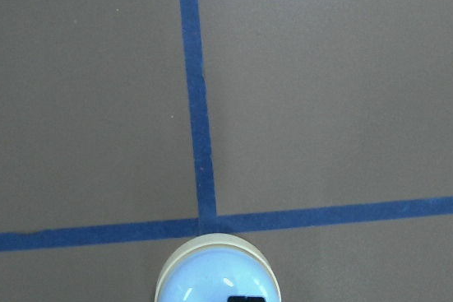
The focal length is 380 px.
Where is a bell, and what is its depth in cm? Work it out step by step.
Position in the image: (210, 275)
Opposite edges: (160, 271), (272, 271)
Size in the image = 272 − 160 = 112 px
True size ≈ 5.6 cm
Depth = focal length × true size ÷ size in the image = 380 × 5.6 ÷ 112 = 19.0 cm
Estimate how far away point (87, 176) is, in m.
0.205
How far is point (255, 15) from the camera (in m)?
0.212
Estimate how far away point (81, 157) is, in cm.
20.5
